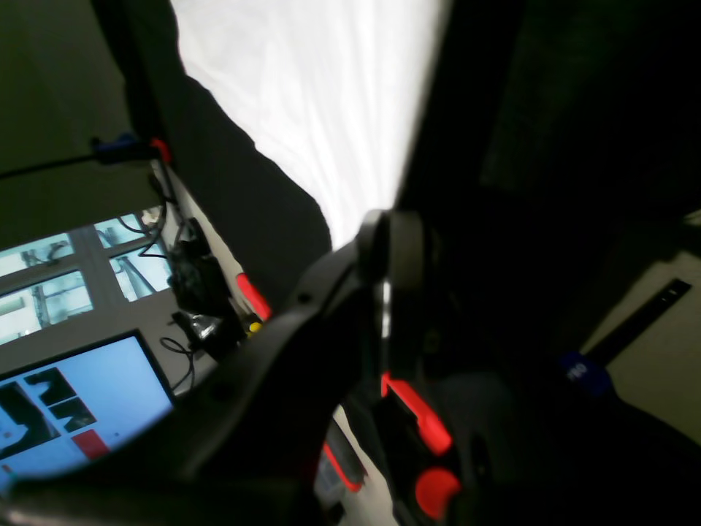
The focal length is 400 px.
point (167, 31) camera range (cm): 36
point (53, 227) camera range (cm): 76
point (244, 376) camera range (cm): 7
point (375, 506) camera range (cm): 40
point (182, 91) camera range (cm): 40
